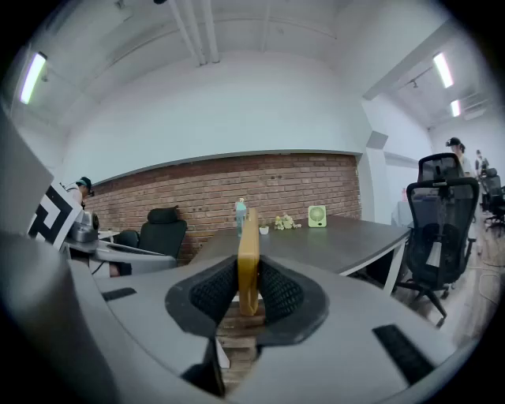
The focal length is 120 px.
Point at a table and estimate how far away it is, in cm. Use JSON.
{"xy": [339, 241], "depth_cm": 51.0}
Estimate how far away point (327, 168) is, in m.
1.15
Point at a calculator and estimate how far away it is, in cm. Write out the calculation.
Position in the image: (248, 253)
Endpoints: (237, 262), (258, 262)
Apparent size = 258 - 237 = 21 px
Real size ≈ 1.7 cm
Distance = focal length × real size / apparent size = 120 × 1.7 / 21 = 9.7 cm
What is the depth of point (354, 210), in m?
1.17
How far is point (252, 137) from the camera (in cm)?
97.0
